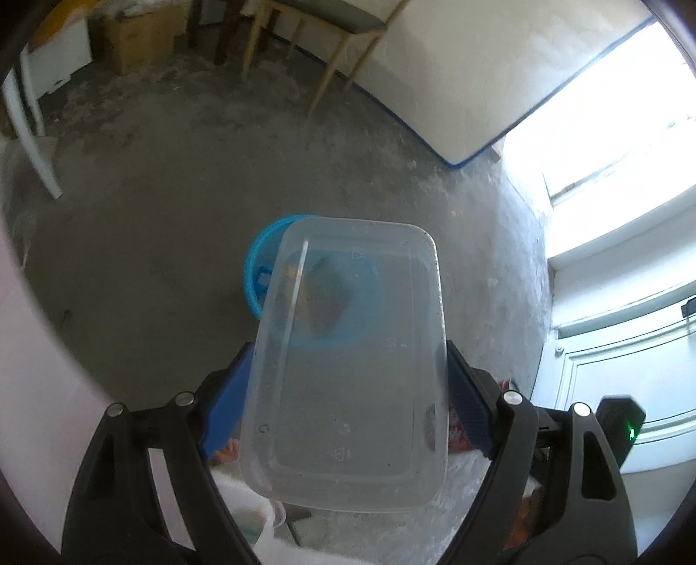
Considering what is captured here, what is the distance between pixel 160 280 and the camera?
1.692 ft

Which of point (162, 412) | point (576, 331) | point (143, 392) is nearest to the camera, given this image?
point (162, 412)

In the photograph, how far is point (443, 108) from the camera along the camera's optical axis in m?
0.959

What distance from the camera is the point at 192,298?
21.33 inches

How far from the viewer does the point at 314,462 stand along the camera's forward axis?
0.292 feet

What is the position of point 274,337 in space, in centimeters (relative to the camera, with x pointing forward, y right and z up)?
(11.6, -3.4, -2.8)

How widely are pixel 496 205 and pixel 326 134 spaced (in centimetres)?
98.5

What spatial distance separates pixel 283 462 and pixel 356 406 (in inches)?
1.57

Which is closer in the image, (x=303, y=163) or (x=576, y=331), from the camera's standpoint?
(x=303, y=163)

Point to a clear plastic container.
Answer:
(348, 365)

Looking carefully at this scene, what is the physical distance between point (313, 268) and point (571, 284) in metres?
1.789

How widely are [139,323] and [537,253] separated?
191.1cm

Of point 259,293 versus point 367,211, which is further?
point 367,211

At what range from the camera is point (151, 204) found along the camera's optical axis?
547mm

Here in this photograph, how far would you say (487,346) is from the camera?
2.978ft

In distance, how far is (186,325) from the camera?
51.8cm

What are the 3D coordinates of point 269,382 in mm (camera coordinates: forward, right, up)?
(105, -34, -46)

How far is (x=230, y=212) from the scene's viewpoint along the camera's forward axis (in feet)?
2.109
